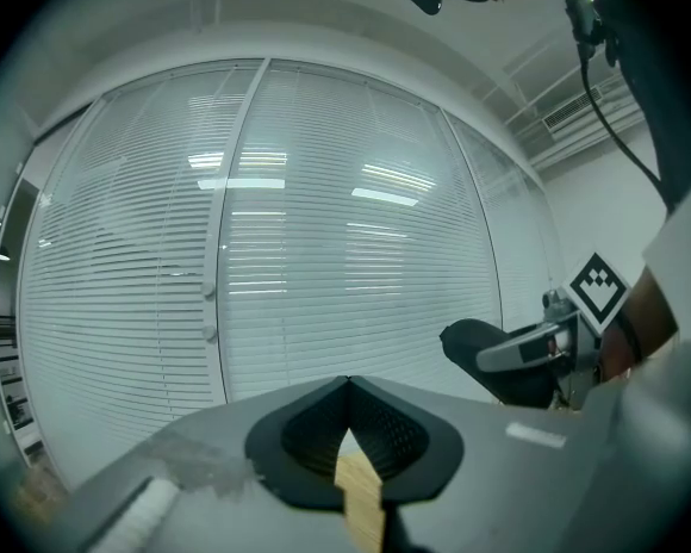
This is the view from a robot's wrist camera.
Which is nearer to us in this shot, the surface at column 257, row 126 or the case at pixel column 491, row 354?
The case at pixel column 491, row 354.
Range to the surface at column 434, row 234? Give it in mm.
597mm.
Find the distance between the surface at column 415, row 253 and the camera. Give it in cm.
55.4cm.
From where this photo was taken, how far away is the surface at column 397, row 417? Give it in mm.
61mm.
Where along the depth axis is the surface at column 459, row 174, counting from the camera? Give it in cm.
73.0cm.
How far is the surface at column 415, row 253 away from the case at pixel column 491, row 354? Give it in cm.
42.1cm.
